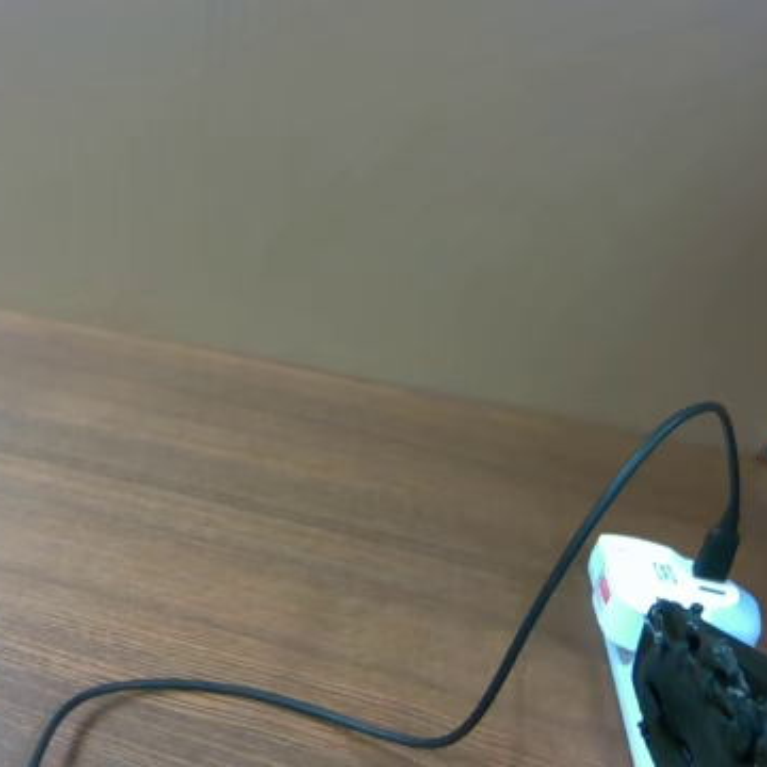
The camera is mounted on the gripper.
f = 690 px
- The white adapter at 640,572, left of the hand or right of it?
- The white adapter at 640,572? right.
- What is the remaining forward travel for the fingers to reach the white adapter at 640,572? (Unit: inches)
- 7.6 in ahead.
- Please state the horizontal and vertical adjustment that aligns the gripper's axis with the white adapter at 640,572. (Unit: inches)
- It's 6.3 in right and 5.9 in down.
